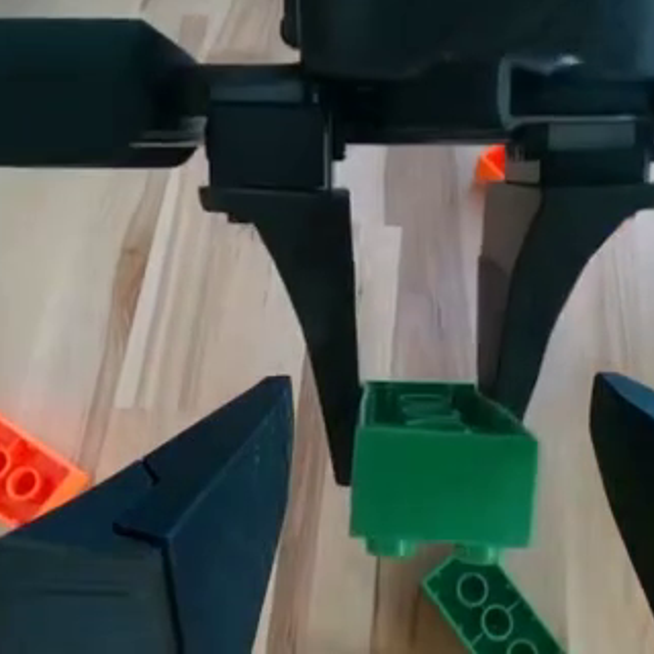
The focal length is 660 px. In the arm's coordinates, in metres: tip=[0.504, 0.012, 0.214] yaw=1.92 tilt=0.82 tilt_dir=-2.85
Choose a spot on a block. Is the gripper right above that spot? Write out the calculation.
Block: at (440, 460)
Spot straight below the gripper: (439, 418)
Gap right in the image ≈ 0.000 m
Gap up in the image ≈ -0.008 m
Image right, in the arm's axes = (cos(yaw), sin(yaw)) = (cos(1.92), sin(1.92)) = (-0.342, 0.940)
Image up, in the arm's axes = (-sin(yaw), cos(yaw)) = (-0.940, -0.342)
Move = gap right × image right + gap up × image up = 0.000 × (-0.342, 0.940) + (-0.008) × (-0.940, -0.342) = (0.008, 0.003) m
New position = tip + move = (0.504, 0.012) + (0.008, 0.003) = (0.512, 0.015) m
Distance to move = √(0.008² + 0.003²) = 0.009 m
Lined up (within 0.02 m)? 0.009 < 0.02, so yes
